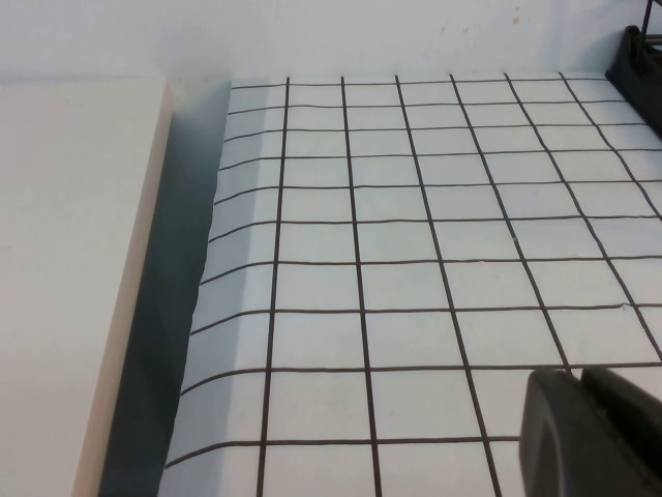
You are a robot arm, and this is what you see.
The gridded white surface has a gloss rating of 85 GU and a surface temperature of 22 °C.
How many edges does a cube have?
A cube has 12 edges.
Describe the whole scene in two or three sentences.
A white surface marked with a grid of black lines fills most of the view, and its left side curves or slopes at the edge. A plain pale panel runs along the left with a shadowy gap beside it. Dark gripper parts show at the bottom right, and a dark object sits in the top right corner.
Would you say point <303, 136> sits under 81 centimetres away from the camera? Answer yes or no.
Yes
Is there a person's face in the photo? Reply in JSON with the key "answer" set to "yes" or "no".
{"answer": "no"}
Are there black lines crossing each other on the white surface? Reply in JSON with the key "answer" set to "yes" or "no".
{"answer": "yes"}
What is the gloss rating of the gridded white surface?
The gridded white surface has a gloss rating of 85 GU.
depth of the pale slab at <71, 259>
39.5 centimetres
How far off is point <65, 120> from the pale slab at <71, 259>?
18.2 centimetres
